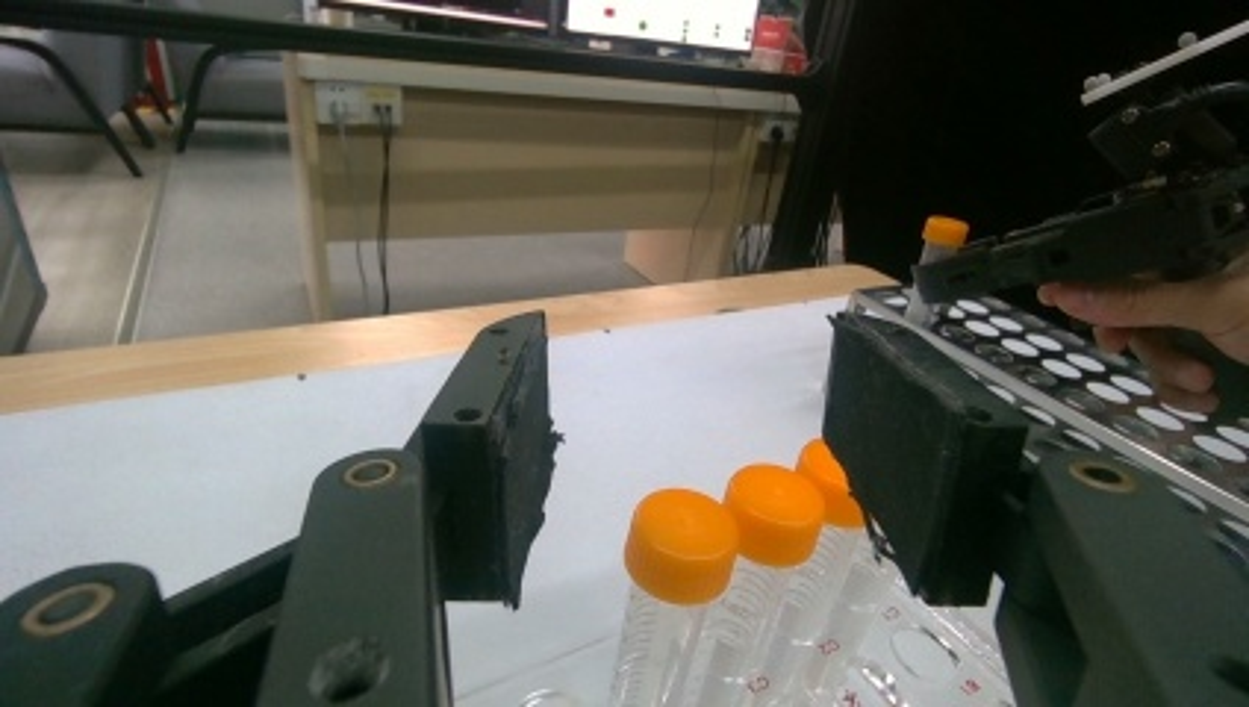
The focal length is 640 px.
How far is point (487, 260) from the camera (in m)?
2.391
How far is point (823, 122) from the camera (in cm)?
145.0
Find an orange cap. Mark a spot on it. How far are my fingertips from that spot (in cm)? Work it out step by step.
Where the fingertips would meet: pixel (680, 364), depth ~ 11.2 cm
Orange cap: pixel (681, 531), depth ~ 12.0 cm
Forward = object depth - fingertip depth = 12.0 - 11.2 = 0.8 cm
Right of the fingertips ~ 0.1 cm
Down from the fingertips ~ 3.2 cm
Total distance = sqrt(forward**2 + right**2 + down**2) = sqrt(0.8**2 + 0.1**2 + 3.2**2) = 3.3 cm
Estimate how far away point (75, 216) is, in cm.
226.7
